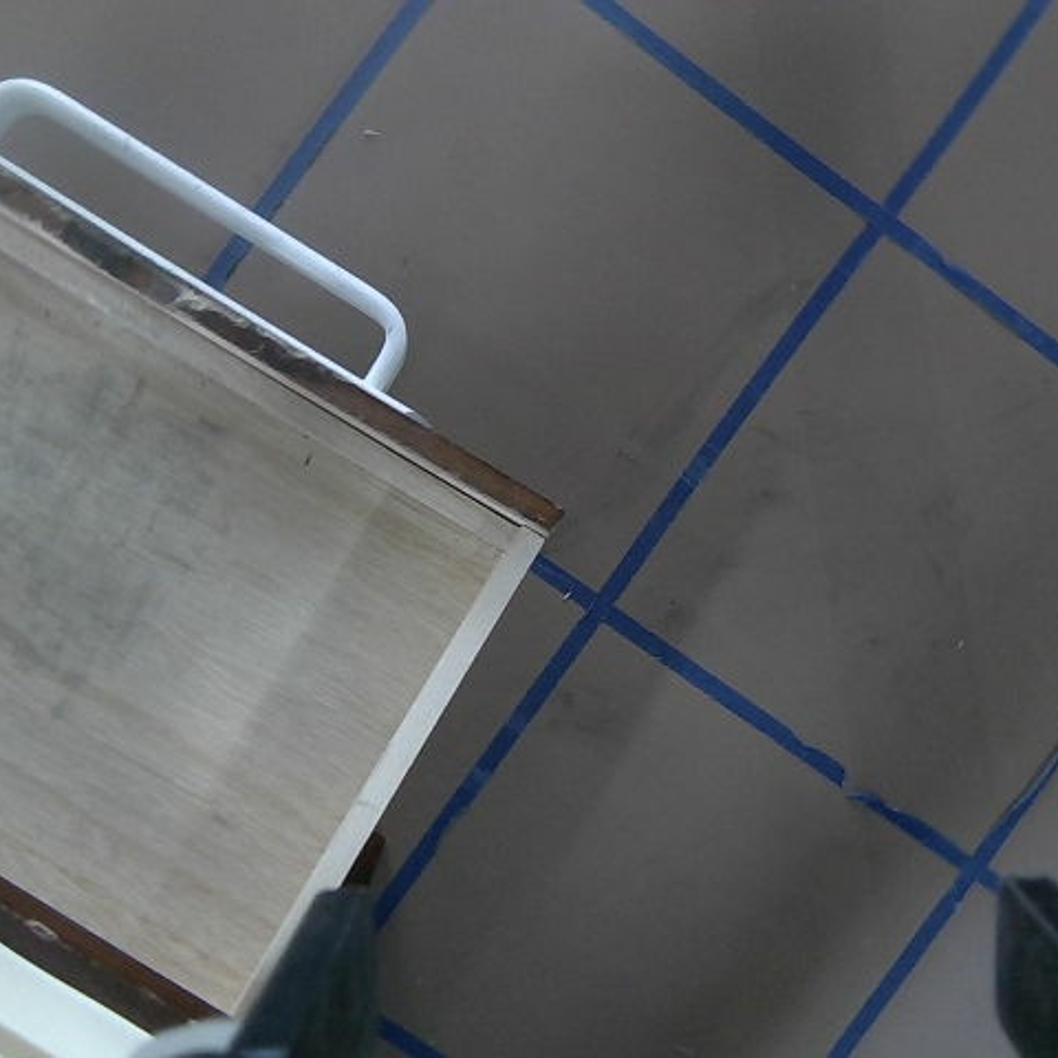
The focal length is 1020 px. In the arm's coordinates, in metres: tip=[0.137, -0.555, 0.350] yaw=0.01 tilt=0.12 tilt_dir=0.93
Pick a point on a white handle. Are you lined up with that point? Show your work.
White handle: pixel (20, 98)
Going straight down, the gripper lands at: (581, 646)
Offset right in the image ≈ -0.189 m
Offset up in the image ≈ 0.208 m
Image right, in the arm's axes = (cos(yaw), sin(yaw)) = (cos(0.01), sin(0.01)) = (1.000, 0.010)
Image up, in the arm's axes = (-sin(yaw), cos(yaw)) = (-0.010, 1.000)
Move = offset right · image right + offset up · image up = -0.189 · (1.000, 0.010) + 0.208 · (-0.010, 1.000) = (-0.191, 0.206) m
New position = tip + move = (0.137, -0.555) + (-0.191, 0.206) = (-0.054, -0.349) m
Distance to move = √((-0.191)² + 0.206²) = 0.281 m
Lined up (within 0.02 m)? 0.281 ≥ 0.02, so no
